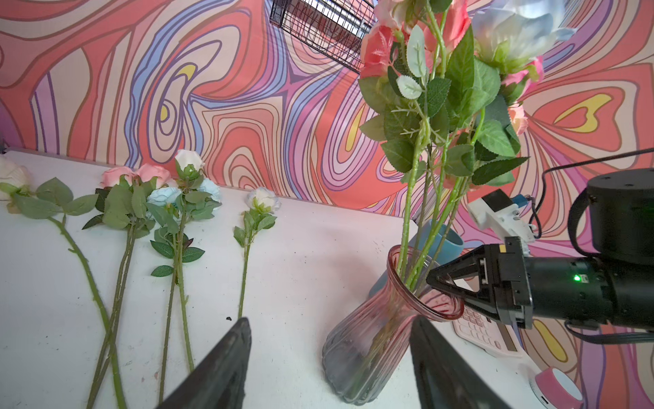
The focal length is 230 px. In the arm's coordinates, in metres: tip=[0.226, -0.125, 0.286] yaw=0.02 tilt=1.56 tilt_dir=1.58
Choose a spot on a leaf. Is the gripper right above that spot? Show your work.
Leaf: at (496, 168)
Spot straight below the gripper: below the picture
Offset right in the picture ≈ 0.172 m
Offset up in the picture ≈ 0.183 m
Picture right, in the arm's axes = (cos(yaw), sin(yaw)) = (cos(0.02), sin(0.02)) = (1.000, 0.020)
Picture up, in the arm's axes = (-sin(yaw), cos(yaw)) = (-0.020, 1.000)
Move = offset right × picture right + offset up × picture up = 0.172 × (1.000, 0.020) + 0.183 × (-0.020, 1.000) = (0.168, 0.186) m
New position = tip + move = (0.226, -0.125) + (0.168, 0.186) = (0.394, 0.061) m
Length of the move = √(0.168² + 0.186²) = 0.251 m
Lined up (within 0.02 m)? 0.251 ≥ 0.02, so no
